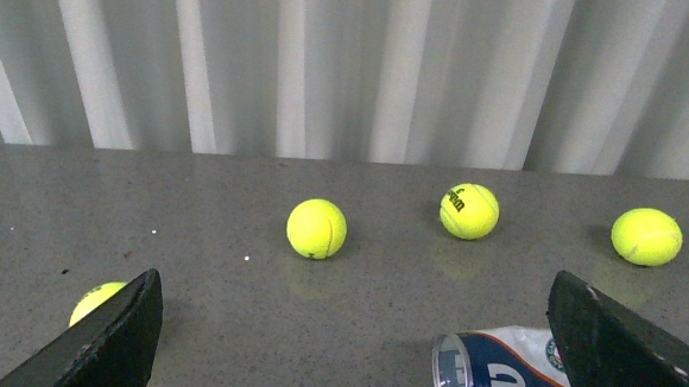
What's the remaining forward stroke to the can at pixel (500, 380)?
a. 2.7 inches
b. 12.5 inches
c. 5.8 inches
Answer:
c
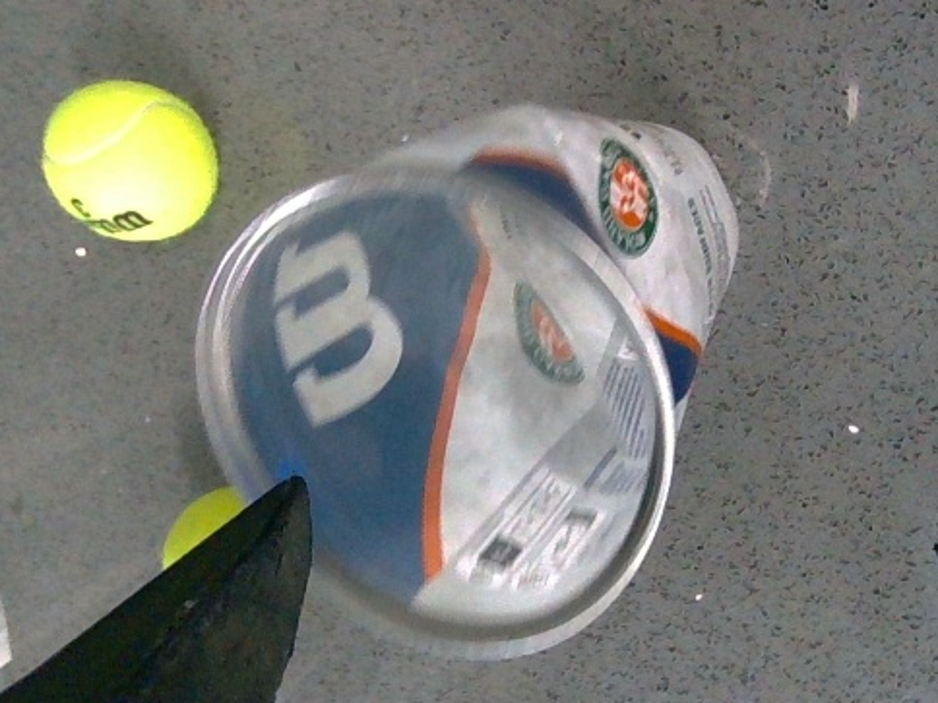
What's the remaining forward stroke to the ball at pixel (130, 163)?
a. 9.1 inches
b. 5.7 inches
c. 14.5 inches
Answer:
a
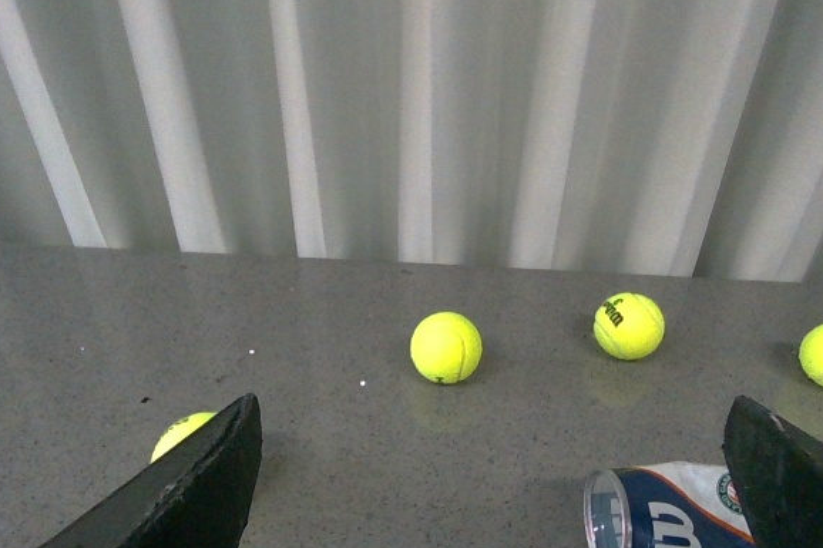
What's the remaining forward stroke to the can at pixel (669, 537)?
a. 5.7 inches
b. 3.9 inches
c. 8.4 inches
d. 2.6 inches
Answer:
a
